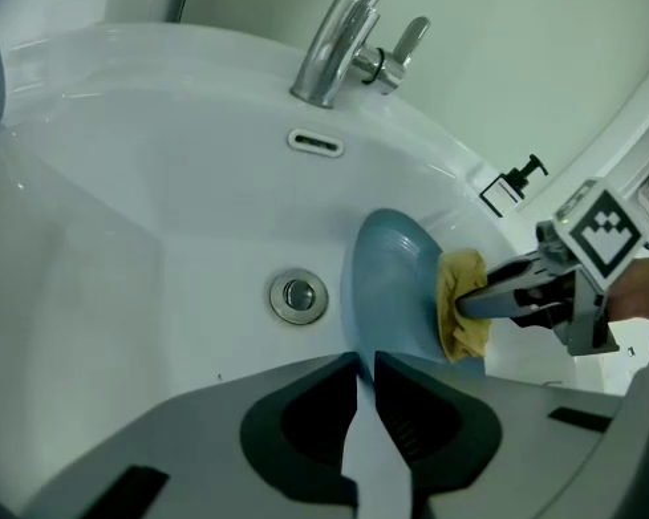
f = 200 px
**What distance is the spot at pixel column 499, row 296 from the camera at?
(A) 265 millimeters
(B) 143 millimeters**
(B) 143 millimeters

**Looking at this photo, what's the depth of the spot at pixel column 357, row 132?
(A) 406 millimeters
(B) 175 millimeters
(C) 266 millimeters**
(B) 175 millimeters

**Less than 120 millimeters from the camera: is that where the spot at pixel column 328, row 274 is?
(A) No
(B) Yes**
(A) No

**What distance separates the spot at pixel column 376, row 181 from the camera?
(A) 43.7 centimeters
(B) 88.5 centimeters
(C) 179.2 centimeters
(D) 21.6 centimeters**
(D) 21.6 centimeters

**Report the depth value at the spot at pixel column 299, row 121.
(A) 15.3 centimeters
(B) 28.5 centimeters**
(A) 15.3 centimeters

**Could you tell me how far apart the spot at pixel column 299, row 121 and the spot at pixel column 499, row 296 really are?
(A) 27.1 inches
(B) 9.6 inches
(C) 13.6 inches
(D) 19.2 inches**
(B) 9.6 inches

